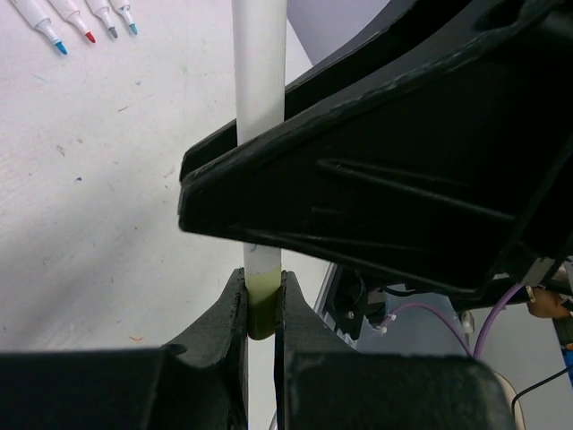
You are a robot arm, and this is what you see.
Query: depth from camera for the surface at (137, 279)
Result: 9.4 inches.
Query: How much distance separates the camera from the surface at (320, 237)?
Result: 3.5 inches.
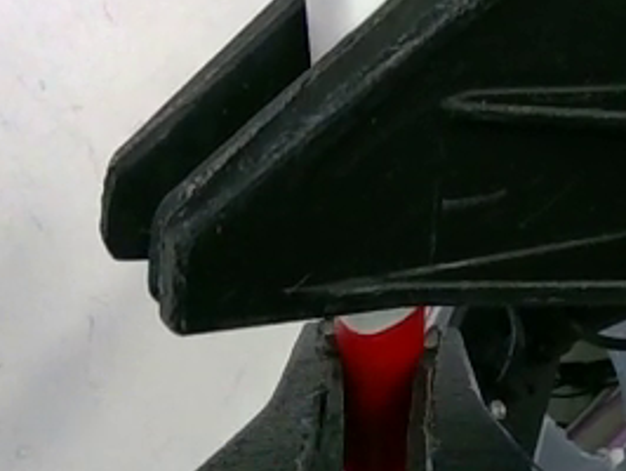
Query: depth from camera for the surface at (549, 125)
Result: 4.1 inches.
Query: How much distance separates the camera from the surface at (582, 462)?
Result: 18.9 inches.
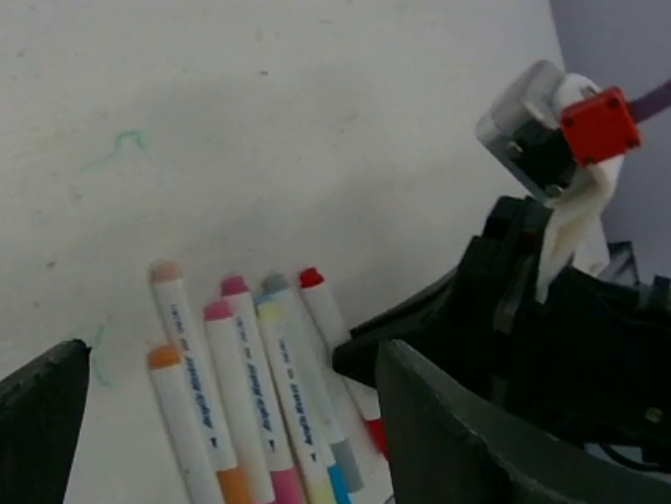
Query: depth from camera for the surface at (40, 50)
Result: 9.4 inches.
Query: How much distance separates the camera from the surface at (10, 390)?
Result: 4.0 inches.
